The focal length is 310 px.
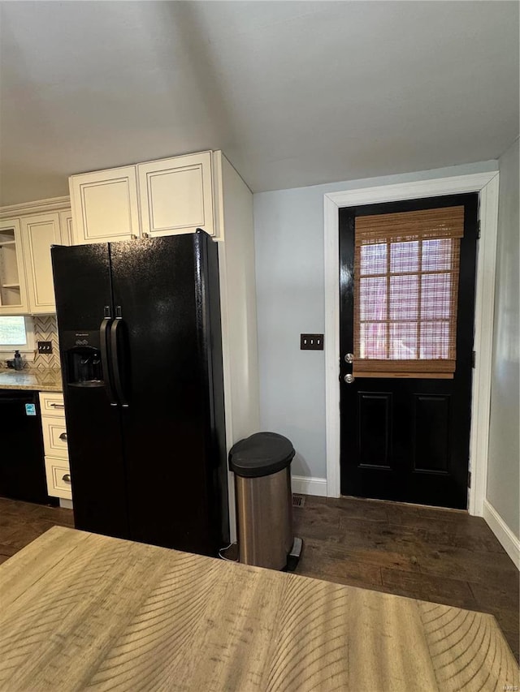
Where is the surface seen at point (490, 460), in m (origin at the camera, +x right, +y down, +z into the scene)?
(1.53, 0.76, 2.08)

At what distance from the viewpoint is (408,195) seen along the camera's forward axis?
2.12 metres

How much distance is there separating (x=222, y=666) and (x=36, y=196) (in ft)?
10.0

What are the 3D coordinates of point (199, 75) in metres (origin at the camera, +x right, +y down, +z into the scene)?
(-0.24, -1.07, 1.23)

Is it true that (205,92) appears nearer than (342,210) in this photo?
Yes

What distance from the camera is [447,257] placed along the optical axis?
2092mm

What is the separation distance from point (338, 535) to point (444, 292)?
1.75 metres

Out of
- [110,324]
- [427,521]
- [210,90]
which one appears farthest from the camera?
[427,521]

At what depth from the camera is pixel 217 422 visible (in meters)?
1.77

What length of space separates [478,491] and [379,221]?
6.50ft

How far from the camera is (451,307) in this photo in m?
2.11

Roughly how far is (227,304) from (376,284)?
1.10 m

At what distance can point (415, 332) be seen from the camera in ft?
7.18

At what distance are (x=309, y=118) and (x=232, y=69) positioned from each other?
46 centimetres

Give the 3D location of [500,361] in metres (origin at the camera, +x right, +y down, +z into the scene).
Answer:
(1.48, 0.10, 1.94)

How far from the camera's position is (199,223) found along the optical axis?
1790 millimetres

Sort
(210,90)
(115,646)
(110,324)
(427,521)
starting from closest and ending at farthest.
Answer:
(115,646)
(210,90)
(110,324)
(427,521)

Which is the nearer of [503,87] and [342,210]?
[503,87]

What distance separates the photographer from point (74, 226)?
204cm

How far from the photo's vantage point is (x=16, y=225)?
2.66 metres

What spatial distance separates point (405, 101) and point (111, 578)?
6.66 feet

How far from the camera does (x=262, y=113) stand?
1.47 meters

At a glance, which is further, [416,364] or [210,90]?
[416,364]
